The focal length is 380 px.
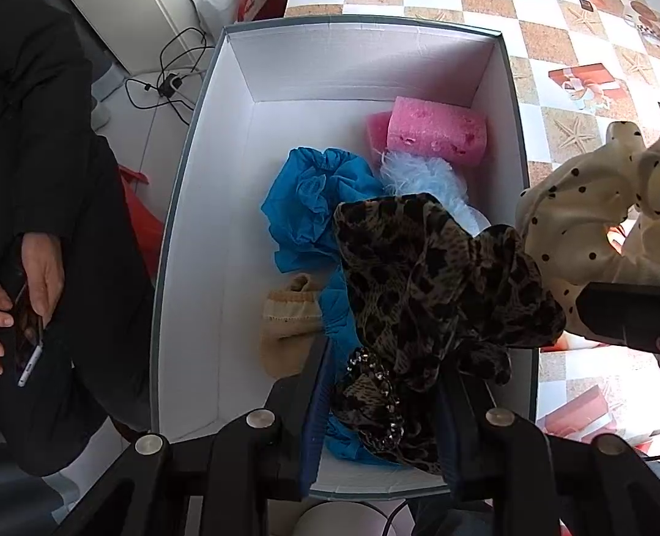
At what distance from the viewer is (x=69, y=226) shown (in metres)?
0.368

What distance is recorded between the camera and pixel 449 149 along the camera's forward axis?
0.786ft

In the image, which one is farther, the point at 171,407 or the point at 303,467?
the point at 171,407

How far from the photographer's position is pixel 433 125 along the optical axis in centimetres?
24.1

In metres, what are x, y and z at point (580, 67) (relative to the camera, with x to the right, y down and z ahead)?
(0.265, -0.219, 0.298)

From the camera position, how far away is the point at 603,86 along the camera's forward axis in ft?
0.954

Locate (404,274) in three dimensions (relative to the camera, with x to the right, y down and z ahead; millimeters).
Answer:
(20, 2, 102)

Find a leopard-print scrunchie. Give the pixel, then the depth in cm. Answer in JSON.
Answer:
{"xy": [437, 276], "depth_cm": 8.7}

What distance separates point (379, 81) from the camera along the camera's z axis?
0.929 feet

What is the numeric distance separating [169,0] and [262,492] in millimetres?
1148

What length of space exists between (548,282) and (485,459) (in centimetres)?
6.7

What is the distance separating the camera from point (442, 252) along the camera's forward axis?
0.286ft

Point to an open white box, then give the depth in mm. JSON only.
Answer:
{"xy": [216, 178], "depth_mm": 261}

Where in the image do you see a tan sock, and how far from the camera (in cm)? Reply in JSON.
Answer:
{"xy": [290, 325], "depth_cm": 24.4}

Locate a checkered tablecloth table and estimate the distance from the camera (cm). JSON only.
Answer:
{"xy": [589, 7], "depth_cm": 31.0}

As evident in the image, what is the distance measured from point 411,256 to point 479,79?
0.239 meters

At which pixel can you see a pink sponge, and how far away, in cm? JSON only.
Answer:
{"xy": [440, 129], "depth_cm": 23.8}

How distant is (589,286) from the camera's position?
0.097 m

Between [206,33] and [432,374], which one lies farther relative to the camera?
[206,33]

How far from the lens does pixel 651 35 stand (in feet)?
0.972

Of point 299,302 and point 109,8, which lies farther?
point 109,8

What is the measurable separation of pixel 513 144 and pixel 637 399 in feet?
0.816
